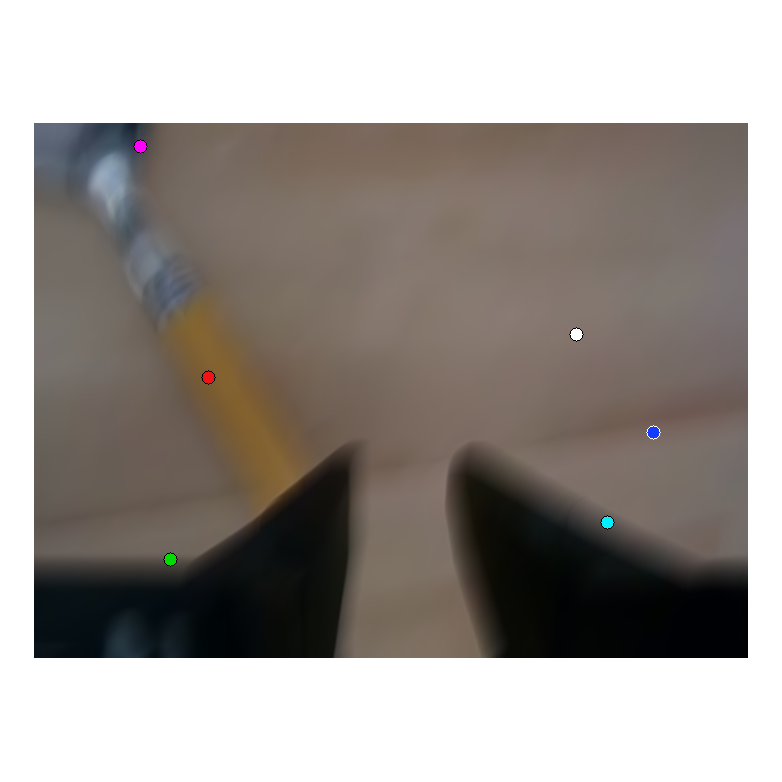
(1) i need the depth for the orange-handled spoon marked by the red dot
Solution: 14.0 cm
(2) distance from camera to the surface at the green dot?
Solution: 15.0 cm
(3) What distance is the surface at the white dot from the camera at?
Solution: 17.3 cm
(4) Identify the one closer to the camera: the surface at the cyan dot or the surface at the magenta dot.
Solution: the surface at the magenta dot
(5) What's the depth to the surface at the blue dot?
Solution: 19.3 cm
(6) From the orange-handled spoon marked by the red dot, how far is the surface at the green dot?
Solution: 6.1 cm
